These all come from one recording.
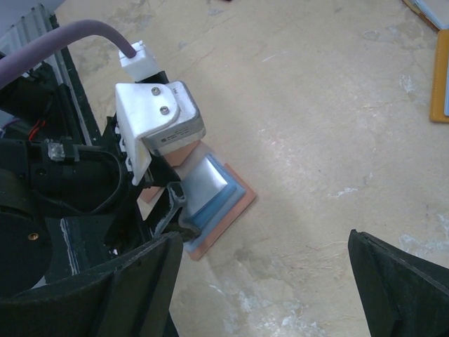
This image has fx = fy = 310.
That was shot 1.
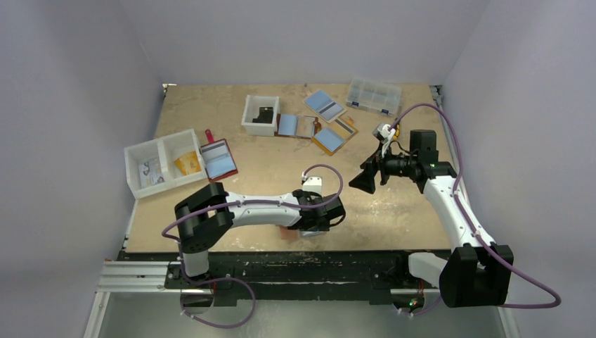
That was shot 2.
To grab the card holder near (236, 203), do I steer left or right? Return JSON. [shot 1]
{"estimate": "left"}

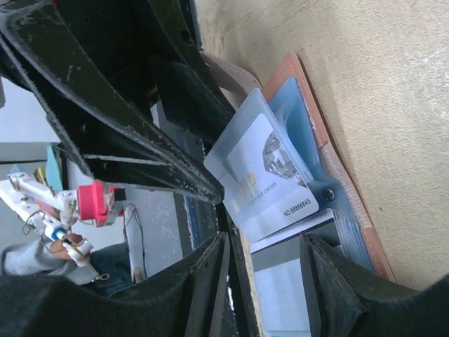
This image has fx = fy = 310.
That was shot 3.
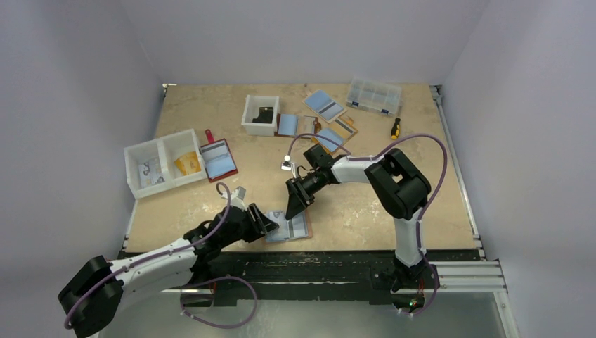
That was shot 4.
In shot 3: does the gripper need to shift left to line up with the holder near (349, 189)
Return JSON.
{"estimate": false}

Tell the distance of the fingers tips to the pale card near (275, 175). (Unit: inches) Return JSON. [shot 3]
{"estimate_in": 1.4}

